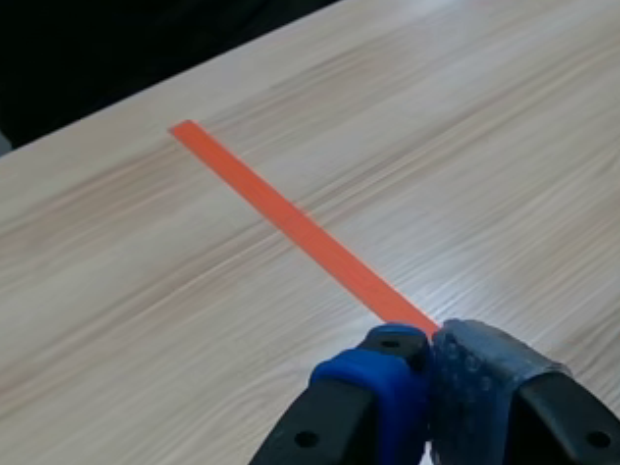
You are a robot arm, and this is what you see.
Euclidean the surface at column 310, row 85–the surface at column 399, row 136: 4.0 inches
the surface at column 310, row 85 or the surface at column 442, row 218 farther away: the surface at column 310, row 85
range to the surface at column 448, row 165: 20.6 inches
